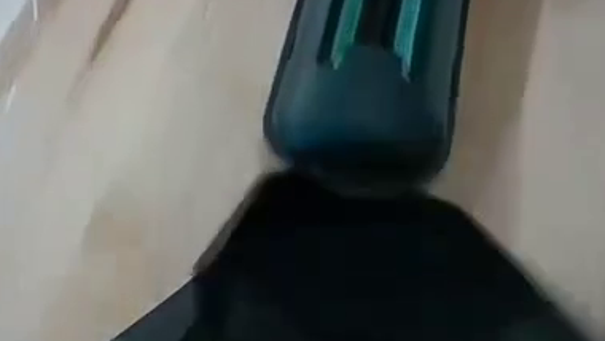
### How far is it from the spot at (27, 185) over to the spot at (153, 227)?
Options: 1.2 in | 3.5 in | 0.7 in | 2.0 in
1.2 in

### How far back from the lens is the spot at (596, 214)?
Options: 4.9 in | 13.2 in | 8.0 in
4.9 in

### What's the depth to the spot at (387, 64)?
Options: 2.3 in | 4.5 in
4.5 in

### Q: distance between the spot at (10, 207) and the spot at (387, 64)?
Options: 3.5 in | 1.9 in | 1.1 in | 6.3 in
3.5 in

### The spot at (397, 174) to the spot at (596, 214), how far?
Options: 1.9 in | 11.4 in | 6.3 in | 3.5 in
1.9 in

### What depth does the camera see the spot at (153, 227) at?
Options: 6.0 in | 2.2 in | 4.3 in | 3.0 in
4.3 in

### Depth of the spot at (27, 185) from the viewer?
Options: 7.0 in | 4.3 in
4.3 in

